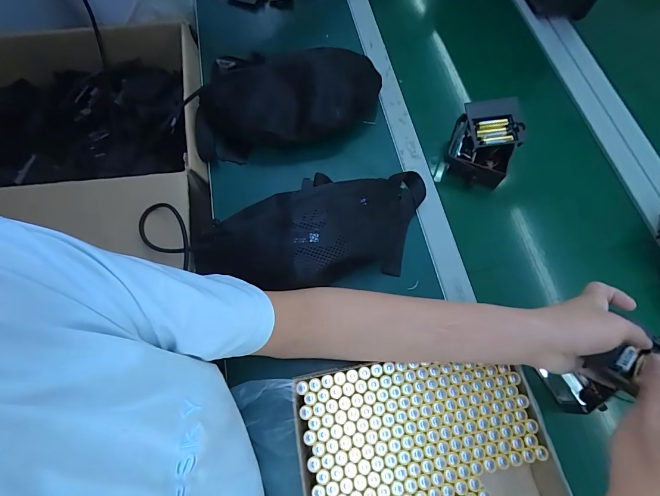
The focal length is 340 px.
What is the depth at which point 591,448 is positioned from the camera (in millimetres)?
440

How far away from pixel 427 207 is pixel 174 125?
0.461 meters

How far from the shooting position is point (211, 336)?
299 mm

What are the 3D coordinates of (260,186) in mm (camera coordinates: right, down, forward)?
(-113, -99, 558)

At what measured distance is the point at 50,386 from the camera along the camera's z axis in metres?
0.189

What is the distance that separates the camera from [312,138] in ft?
1.735

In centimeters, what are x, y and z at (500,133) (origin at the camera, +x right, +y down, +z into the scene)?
(25.9, -17.4, 52.5)

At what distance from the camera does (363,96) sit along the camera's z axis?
571mm

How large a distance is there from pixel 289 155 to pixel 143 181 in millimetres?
212

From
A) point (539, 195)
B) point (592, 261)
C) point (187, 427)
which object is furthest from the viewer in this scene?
point (539, 195)

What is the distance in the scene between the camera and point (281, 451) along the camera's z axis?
14.10 inches

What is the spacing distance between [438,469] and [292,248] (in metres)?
0.279

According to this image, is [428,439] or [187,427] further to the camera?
[428,439]

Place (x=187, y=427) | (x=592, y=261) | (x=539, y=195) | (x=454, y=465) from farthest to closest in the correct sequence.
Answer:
(x=539, y=195), (x=592, y=261), (x=454, y=465), (x=187, y=427)

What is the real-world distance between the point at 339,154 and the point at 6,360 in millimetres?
458

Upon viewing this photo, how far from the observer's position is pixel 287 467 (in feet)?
1.154

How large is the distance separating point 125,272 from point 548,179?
75.0cm

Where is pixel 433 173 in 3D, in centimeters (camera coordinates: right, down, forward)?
(16.9, -12.2, 56.1)

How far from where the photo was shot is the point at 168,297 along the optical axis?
27.2cm

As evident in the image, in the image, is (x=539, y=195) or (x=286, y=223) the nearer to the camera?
(x=286, y=223)

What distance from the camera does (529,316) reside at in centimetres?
34.0

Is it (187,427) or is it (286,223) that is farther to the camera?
(286,223)

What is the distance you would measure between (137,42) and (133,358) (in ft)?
2.146
